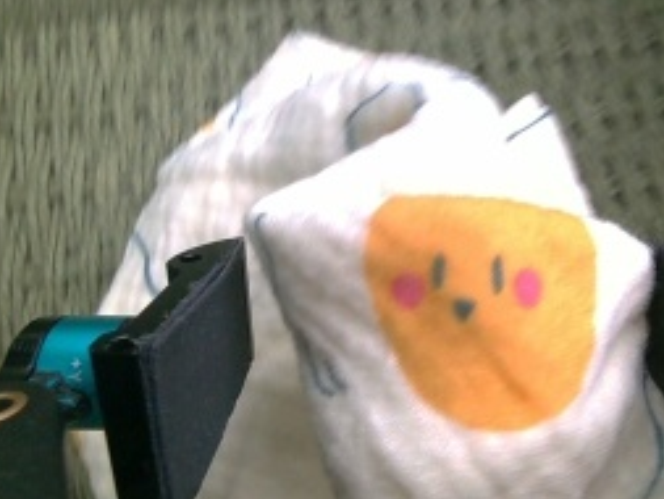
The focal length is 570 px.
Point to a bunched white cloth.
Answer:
(465,366)

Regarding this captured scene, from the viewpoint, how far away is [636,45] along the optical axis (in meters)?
0.181

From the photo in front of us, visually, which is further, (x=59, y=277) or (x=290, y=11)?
(x=290, y=11)

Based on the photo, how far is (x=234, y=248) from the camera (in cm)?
10.2

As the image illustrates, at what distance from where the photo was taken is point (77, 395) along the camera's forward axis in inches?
3.10

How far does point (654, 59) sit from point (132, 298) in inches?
7.00

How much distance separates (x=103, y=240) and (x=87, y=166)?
0.024 metres

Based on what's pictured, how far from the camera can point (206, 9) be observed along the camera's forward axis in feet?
0.631

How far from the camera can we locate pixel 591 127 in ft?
0.562

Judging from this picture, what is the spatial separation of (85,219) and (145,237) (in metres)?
0.022

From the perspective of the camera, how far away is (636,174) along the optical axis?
0.542 ft

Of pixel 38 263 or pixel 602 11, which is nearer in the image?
pixel 38 263

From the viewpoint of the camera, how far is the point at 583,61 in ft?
0.587

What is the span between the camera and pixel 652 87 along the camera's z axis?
0.574ft

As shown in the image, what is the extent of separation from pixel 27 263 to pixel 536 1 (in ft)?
0.584

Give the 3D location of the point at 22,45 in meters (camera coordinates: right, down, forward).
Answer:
(-0.097, -0.065, 0.190)

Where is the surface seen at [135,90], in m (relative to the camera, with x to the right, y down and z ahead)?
(-0.060, -0.049, 0.183)

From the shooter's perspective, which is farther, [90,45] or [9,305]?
[90,45]
